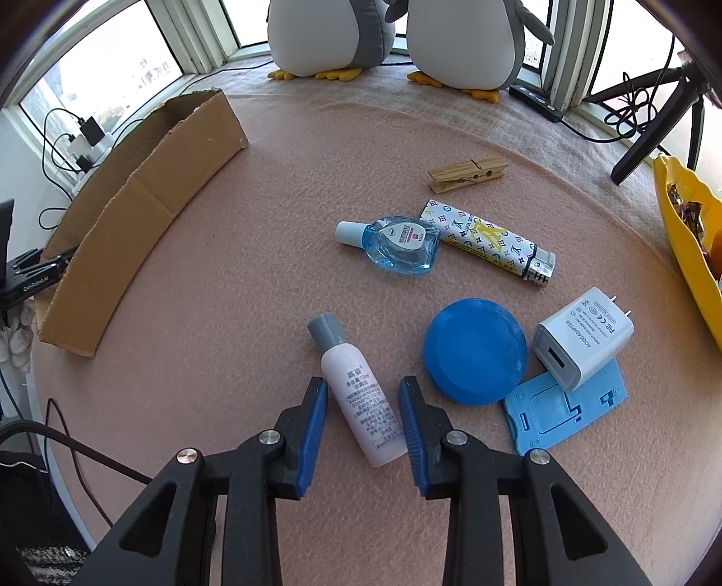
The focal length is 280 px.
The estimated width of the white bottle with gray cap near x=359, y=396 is 1.9 centimeters.
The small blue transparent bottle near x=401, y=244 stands 1.9 centimeters high.
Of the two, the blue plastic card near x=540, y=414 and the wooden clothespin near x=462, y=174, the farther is the wooden clothespin.
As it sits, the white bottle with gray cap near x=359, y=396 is 2.0 centimeters tall.
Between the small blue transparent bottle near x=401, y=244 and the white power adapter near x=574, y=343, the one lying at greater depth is the small blue transparent bottle.
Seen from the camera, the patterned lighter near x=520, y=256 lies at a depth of 13.1 centimeters.
